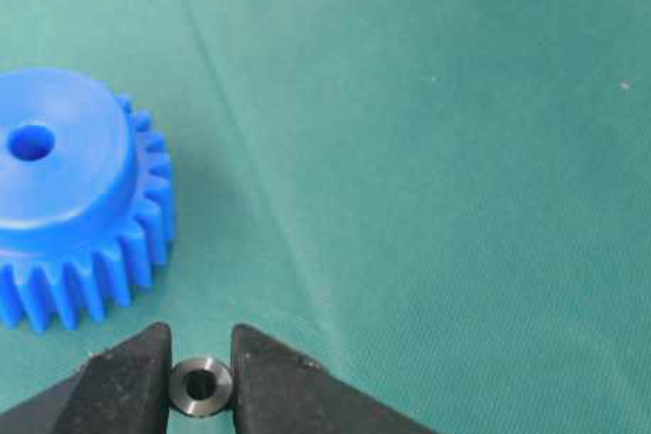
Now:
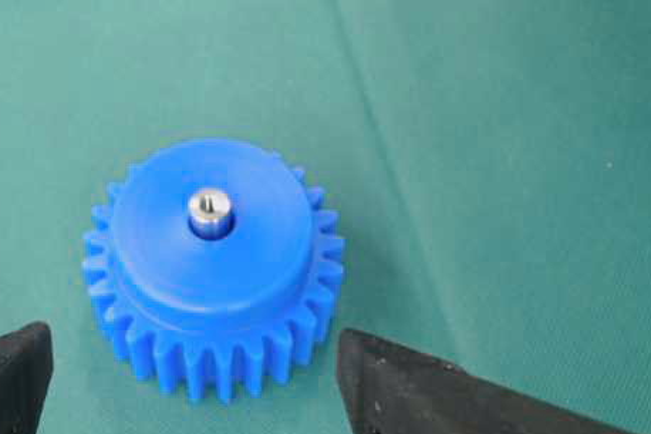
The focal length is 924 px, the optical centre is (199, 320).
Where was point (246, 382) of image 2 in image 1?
[88, 306]
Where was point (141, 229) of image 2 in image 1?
out of view
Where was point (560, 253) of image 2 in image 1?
[390, 163]
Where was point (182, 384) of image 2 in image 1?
[23, 314]
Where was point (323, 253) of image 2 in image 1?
[149, 170]
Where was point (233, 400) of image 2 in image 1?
[76, 326]
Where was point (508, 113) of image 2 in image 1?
[336, 38]
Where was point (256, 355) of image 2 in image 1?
[85, 269]
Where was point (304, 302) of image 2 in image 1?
[132, 216]
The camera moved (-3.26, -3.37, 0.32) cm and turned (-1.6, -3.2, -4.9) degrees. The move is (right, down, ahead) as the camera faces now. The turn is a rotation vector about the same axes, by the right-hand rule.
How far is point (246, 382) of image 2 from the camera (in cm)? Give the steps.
Same point in image 1: (88, 306)
Lens distortion: small
With the camera's turn undone = (88, 306) rotated by (1.6, 3.2, 4.9) degrees = (143, 273)
Shift in y = 273 - 382 = -109 px
Pixels from centre = 273 - 320 = -47 px
Depth = (focal length * move down - pixels from centre * move ahead) / shift = (924 * (-3.37) - (-47) * 0.32) / (-109) = (-3113.88 - (-15.04)) / (-109) = -3098.84 / (-109) = 28.4 cm
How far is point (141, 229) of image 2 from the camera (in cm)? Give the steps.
Same point in image 1: out of view, so can't triangulate
Estimated depth ~ 26.6 cm
